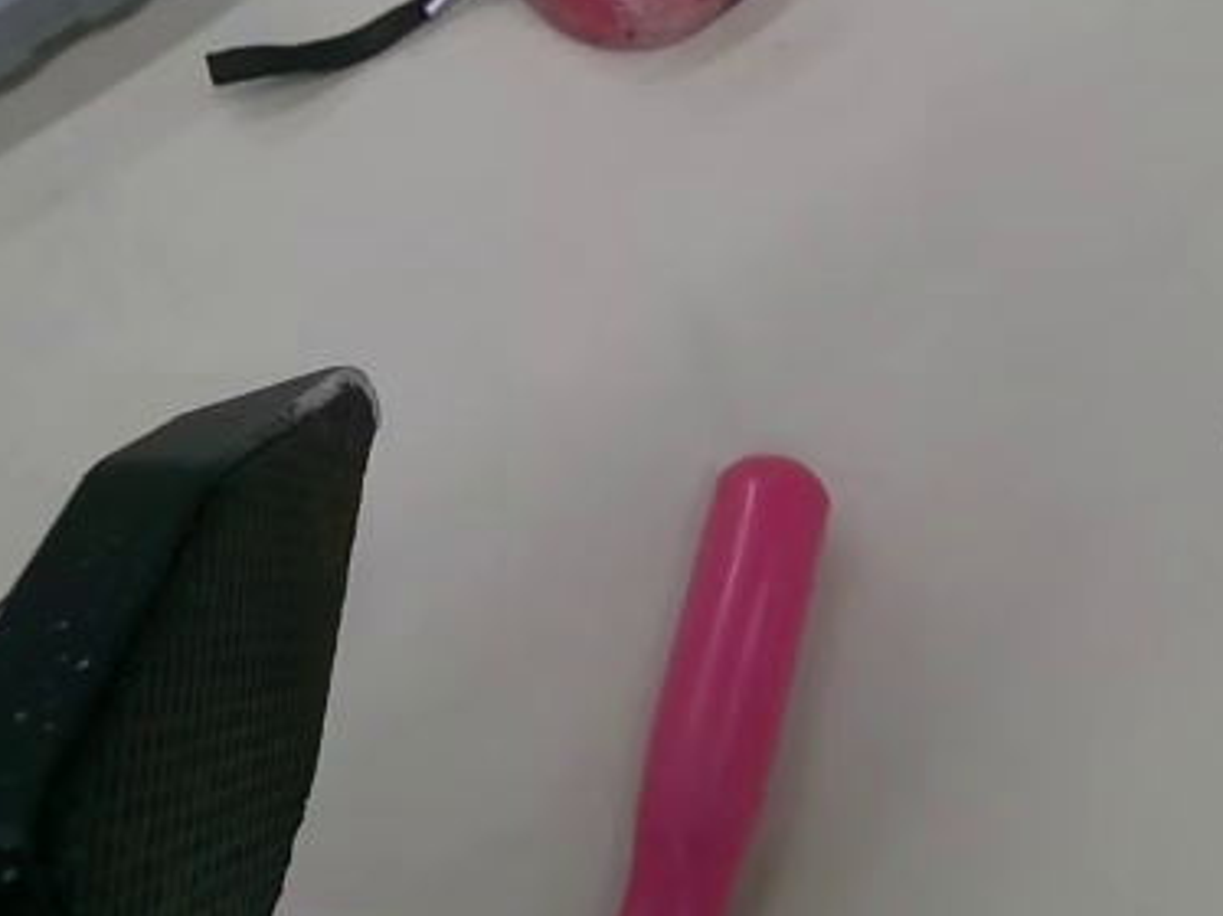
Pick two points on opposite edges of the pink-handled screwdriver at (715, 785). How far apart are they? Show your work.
Actual size ~ 1.9 cm
Opposite edges: (646, 769), (764, 797)
Size in the image = sqrt((764 - 646)**2 + (797 - 769)**2) = 121 px
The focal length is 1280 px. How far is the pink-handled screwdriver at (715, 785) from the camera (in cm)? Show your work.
Distance = focal length * actual size / size in the image = 1280 * 1.9 / 121 = 20.1 cm
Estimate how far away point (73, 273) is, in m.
0.247
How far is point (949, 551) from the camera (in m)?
0.225
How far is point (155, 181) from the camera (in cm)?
25.5
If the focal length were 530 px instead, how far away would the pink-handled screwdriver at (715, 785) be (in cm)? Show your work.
Distance = focal length * actual size / size in the image = 530 * 1.9 / 121 = 8.3 cm
